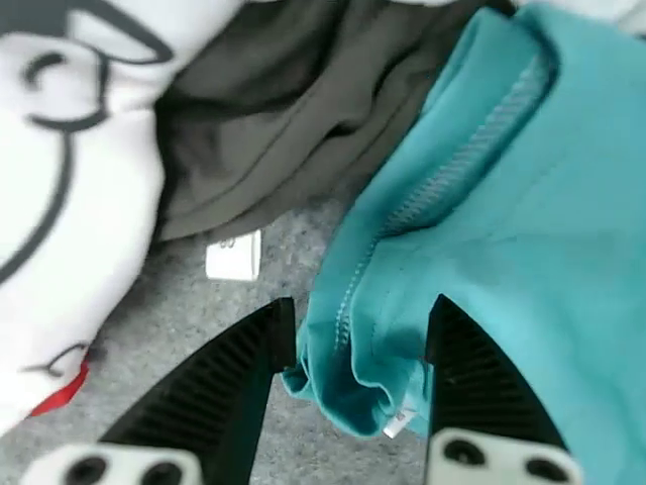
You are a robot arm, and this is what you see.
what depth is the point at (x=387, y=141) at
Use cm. Maybe 9.4 centimeters.
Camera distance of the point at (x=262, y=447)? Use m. Maybe 0.189 meters.
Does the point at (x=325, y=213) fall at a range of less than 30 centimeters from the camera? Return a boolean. true
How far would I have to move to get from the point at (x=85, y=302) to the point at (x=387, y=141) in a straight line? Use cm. About 7.3 centimeters, straight-line.
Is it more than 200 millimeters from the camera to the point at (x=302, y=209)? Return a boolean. false
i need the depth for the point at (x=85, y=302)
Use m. Roughly 0.099 meters.
